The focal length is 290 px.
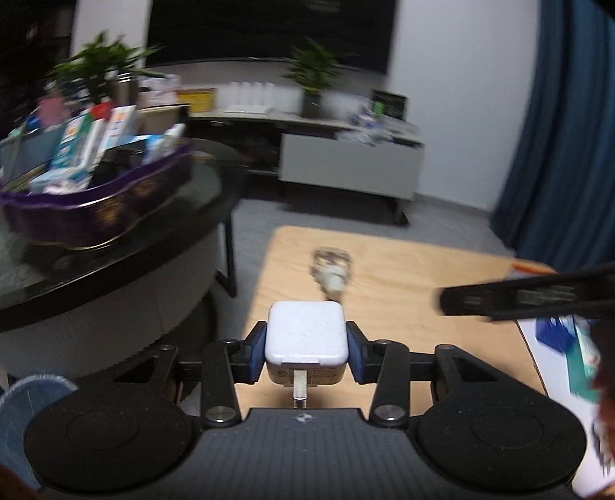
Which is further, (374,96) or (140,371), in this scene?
(374,96)

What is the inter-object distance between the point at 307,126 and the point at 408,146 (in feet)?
1.498

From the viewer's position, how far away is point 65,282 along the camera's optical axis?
20.8cm

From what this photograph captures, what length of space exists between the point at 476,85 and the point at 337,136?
0.969 metres

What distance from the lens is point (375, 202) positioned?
1566 millimetres

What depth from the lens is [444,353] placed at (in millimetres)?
88

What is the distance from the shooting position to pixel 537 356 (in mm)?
254

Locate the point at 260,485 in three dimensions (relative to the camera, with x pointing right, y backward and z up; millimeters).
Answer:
(-8, -39, -39)

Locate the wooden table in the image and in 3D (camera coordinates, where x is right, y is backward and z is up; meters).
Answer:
(404,277), at (0.130, -0.364, -0.019)

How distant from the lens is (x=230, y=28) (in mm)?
1074

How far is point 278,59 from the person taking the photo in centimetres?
118.0

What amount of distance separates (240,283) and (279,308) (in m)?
0.773

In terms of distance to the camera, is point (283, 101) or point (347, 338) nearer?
point (347, 338)

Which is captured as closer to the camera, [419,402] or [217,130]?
[419,402]

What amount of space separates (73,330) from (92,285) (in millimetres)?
72

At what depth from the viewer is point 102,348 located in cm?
27.3

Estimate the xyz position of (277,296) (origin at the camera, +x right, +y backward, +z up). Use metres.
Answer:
(-0.031, -0.312, -0.037)

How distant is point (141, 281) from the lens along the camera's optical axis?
29.4 cm

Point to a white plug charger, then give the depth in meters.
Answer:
(306,339), 0.130 meters
